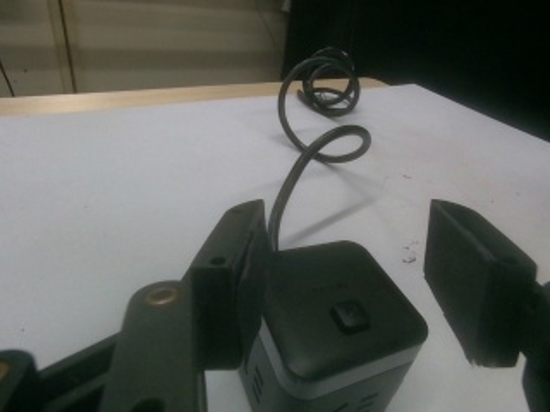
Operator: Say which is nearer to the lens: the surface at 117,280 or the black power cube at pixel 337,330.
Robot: black power cube at pixel 337,330
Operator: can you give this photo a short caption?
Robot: black power cube with a curly cord
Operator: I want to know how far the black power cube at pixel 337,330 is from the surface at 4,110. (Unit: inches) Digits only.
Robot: 16.8
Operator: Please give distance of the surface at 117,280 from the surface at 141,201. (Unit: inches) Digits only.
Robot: 2.9
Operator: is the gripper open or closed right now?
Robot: the gripper is open.
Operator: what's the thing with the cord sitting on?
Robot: a white tabletop
